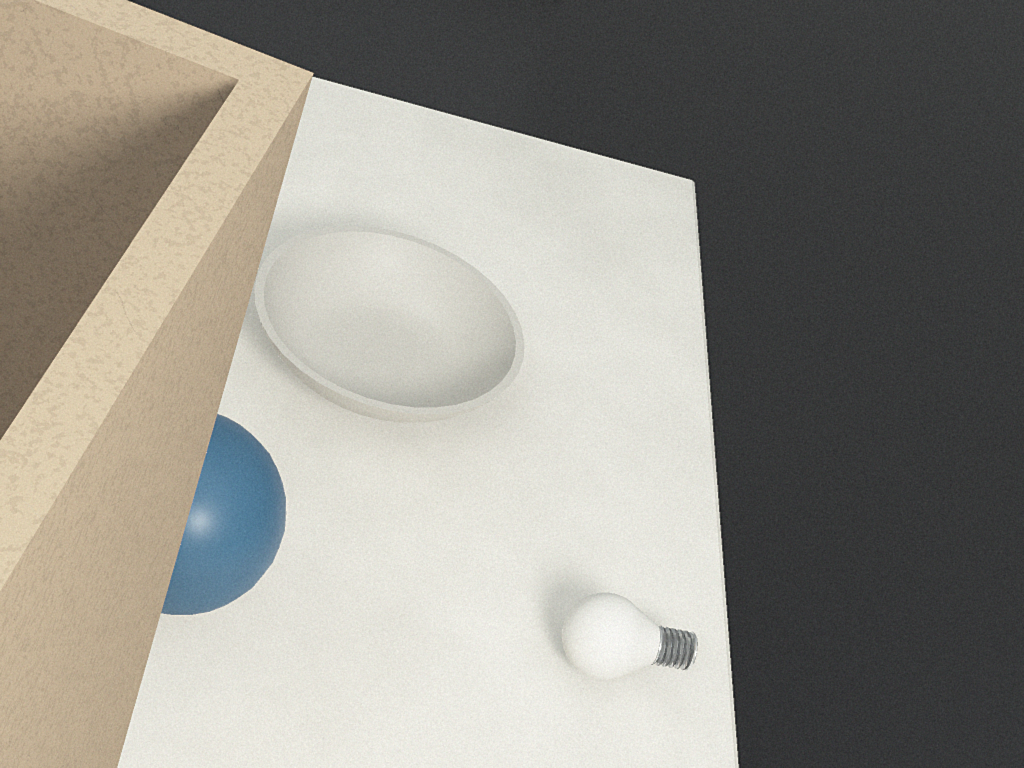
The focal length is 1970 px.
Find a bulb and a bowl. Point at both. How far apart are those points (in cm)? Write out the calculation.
Bulb: pixel (621, 638), depth ~ 56.5 cm
Bowl: pixel (388, 324), depth ~ 66.5 cm
Offset across the image ~ 11.8 cm
Depth offset = 66.5 - 56.5 = 10.0 cm
Straight-line distance = sqrt(offset across the image**2 + depth offset**2) = sqrt(11.8**2 + 10.0**2) = 15.5 cm
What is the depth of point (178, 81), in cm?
36.3
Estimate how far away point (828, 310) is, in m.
2.042
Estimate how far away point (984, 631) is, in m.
1.750
